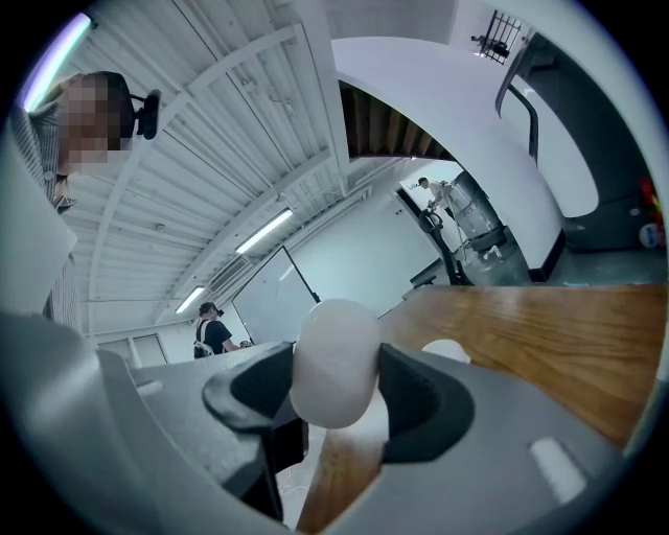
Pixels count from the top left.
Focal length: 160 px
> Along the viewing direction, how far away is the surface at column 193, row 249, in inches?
85in
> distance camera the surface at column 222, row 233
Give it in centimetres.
225cm
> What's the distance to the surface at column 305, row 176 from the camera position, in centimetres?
217cm
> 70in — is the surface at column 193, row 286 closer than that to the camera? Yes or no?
No
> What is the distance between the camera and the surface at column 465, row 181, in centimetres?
156cm
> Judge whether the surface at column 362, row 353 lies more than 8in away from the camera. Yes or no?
No
